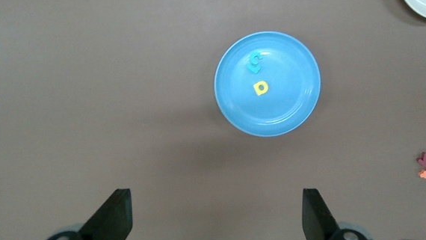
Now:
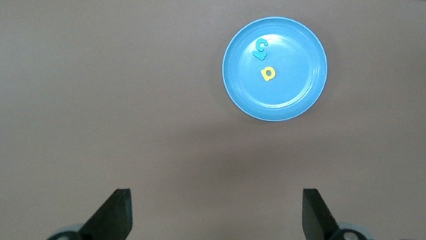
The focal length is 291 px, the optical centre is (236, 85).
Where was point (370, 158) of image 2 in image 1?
[354, 176]
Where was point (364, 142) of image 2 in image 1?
[349, 160]
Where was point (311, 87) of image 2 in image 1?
[302, 104]
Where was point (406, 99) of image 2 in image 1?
[392, 121]
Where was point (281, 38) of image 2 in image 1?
[276, 53]
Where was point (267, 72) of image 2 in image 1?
[260, 86]
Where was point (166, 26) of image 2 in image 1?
[157, 32]
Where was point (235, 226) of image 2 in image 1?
[216, 239]
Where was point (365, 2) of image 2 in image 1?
[360, 23]
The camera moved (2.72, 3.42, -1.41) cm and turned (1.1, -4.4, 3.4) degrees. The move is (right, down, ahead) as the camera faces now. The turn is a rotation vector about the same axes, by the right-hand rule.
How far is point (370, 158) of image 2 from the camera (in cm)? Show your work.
Match in image 1: (354, 176)
Lens distortion: small
Without the rotation = (354, 176) rotated by (-1.1, 4.4, -3.4) degrees = (387, 177)
Shift in y = 177 - 158 = 19 px
Pixels from centre = 177 - 85 = 92 px
Depth = (focal length * move down - pixels from centre * move ahead) / shift = (291 * 3.42 - 92 * (-1.41)) / 19 = (995.22 - (-129.72)) / 19 = 1124.94 / 19 = 59.2 cm
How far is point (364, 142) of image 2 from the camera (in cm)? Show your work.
Match in image 1: (349, 160)
Lens distortion: small
Without the rotation = (349, 160) rotated by (-1.1, 4.4, -3.4) degrees = (381, 161)
Shift in y = 161 - 142 = 19 px
Pixels from centre = 161 - 85 = 76 px
Depth = (focal length * move down - pixels from centre * move ahead) / shift = (291 * 3.42 - 76 * (-1.41)) / 19 = (995.22 - (-107.16)) / 19 = 1102.38 / 19 = 58.0 cm
